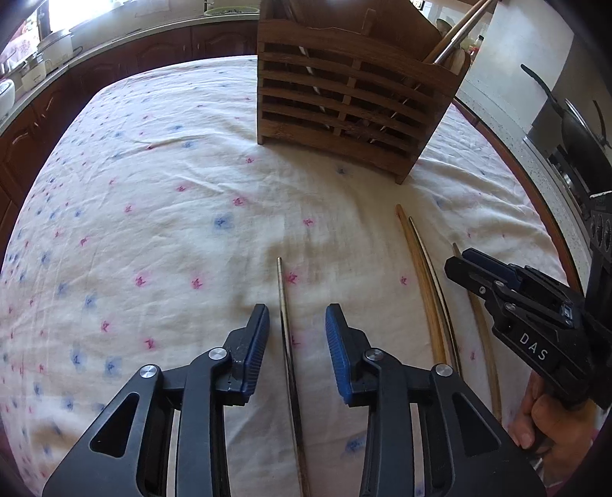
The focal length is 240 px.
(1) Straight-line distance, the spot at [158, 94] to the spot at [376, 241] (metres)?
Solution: Somewhere around 0.344 metres.
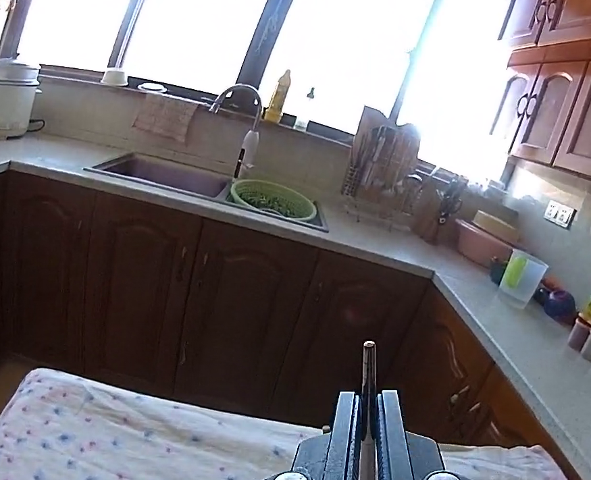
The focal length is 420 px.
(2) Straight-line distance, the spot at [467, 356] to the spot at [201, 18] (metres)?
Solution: Somewhere around 1.742 metres.
